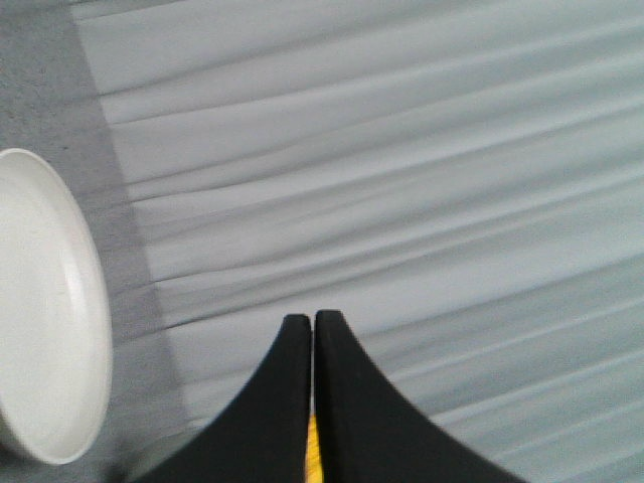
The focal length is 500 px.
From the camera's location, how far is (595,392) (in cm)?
99.1

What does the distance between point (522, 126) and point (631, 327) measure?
1.524ft

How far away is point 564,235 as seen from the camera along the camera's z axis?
3.011 ft

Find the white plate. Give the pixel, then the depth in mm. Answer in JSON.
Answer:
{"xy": [46, 321], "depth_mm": 380}

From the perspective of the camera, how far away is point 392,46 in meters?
0.764

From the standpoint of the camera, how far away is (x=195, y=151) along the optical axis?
733mm

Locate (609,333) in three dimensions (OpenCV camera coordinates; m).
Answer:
(0.584, 0.215, 0.973)

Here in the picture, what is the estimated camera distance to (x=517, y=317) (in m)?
0.939

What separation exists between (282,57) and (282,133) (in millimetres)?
108

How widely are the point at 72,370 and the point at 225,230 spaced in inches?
16.97

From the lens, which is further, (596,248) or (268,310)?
(596,248)

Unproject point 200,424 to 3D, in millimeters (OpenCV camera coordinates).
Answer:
(-186, 348, 867)

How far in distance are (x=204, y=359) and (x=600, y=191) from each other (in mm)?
761

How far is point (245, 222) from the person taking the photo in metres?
0.800

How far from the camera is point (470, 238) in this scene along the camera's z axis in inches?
35.00

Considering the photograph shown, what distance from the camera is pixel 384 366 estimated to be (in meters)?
0.913

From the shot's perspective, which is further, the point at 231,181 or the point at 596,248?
the point at 596,248

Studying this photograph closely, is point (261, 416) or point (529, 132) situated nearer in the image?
point (261, 416)
